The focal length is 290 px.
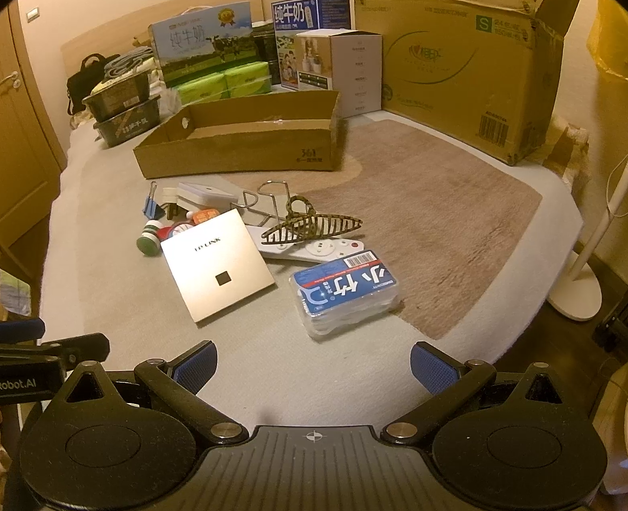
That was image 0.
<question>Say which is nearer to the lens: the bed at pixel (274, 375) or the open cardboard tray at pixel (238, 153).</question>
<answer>bed</answer>
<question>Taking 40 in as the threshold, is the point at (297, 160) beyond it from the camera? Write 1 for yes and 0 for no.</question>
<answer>0</answer>
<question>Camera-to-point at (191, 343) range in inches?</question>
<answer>9.5</answer>
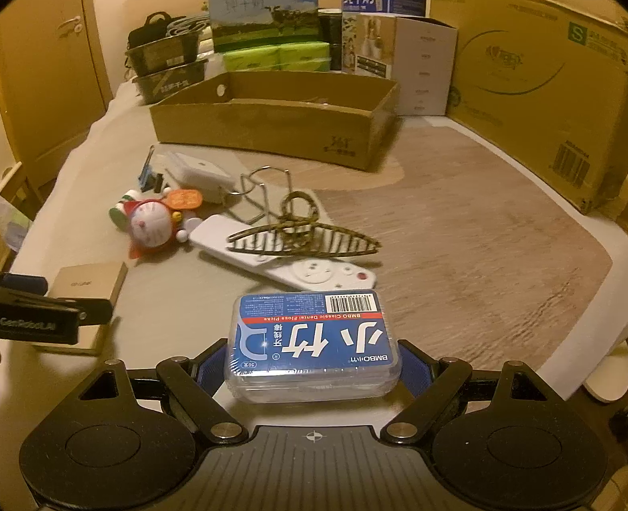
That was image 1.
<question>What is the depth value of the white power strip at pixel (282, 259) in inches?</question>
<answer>8.4</answer>
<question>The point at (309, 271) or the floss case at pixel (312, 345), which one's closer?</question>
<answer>floss case at pixel (312, 345)</answer>
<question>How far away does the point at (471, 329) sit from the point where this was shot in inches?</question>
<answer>7.2</answer>
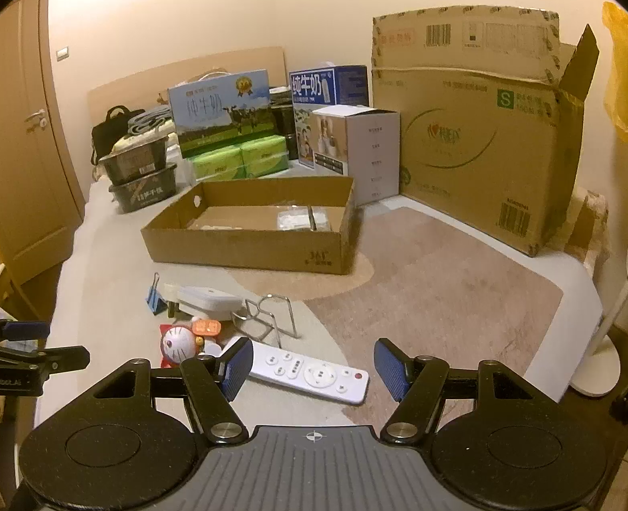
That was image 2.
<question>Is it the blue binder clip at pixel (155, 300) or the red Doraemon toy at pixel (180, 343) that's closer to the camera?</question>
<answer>red Doraemon toy</answer>
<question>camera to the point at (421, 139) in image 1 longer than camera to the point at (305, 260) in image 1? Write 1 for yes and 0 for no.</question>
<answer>1</answer>
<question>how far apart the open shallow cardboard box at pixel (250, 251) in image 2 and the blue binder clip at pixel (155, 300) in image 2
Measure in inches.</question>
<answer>5.9</answer>
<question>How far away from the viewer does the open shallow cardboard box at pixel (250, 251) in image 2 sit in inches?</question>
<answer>16.1</answer>
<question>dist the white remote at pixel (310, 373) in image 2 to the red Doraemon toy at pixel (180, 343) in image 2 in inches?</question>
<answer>5.1</answer>
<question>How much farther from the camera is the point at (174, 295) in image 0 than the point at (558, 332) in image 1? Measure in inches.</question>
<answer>4.2</answer>
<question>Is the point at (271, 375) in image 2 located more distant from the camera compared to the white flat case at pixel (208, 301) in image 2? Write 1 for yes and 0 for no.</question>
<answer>0</answer>
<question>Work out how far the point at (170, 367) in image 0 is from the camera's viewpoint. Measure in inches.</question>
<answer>3.5</answer>
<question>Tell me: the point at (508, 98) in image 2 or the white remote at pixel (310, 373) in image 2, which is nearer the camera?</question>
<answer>white remote at pixel (310, 373) in image 2</answer>
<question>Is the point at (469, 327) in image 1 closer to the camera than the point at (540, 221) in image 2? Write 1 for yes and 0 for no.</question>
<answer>1</answer>
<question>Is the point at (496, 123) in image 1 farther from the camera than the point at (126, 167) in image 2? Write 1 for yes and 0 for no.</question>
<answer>0</answer>
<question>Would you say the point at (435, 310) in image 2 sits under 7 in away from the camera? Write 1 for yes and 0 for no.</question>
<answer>0</answer>
